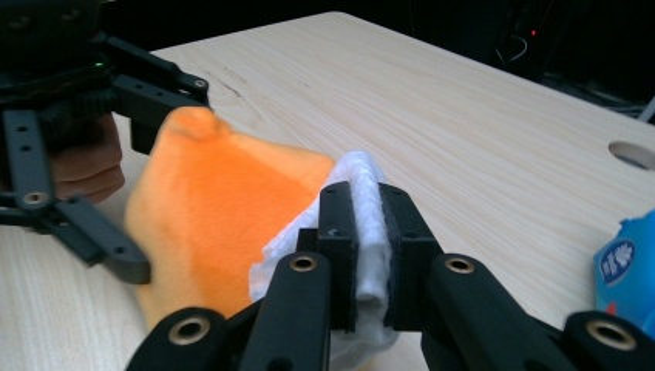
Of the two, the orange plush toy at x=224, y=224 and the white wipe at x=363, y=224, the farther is the orange plush toy.
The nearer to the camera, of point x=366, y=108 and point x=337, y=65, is point x=366, y=108.
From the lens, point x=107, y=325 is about 19.6 cm away.
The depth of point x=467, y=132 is 36.2 cm.
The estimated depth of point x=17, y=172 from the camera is 12.6 cm.
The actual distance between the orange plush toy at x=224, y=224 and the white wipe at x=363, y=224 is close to 5.3 cm.
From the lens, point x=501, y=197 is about 28.8 cm away.
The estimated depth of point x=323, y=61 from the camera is 48.8 cm.
